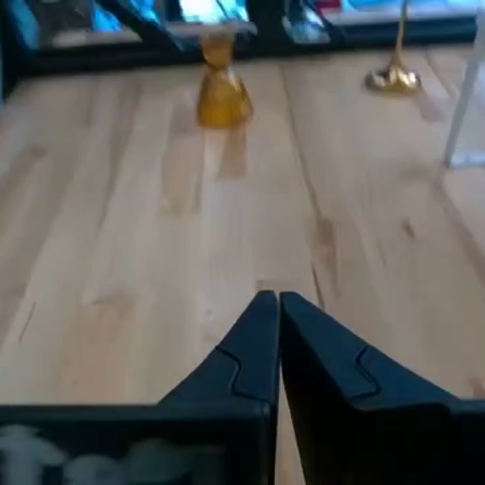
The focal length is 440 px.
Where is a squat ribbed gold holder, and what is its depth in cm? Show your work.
Pixel: (224, 109)
Opposite edges: (224, 33), (224, 127)
Apparent size = 127 - 33 = 94 px
Physical size: about 9.8 cm
Depth = focal length * physical size / apparent size = 440 * 9.8 / 94 = 45.9 cm
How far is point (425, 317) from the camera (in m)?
0.296
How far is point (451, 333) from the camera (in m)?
0.286
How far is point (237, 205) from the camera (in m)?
0.395
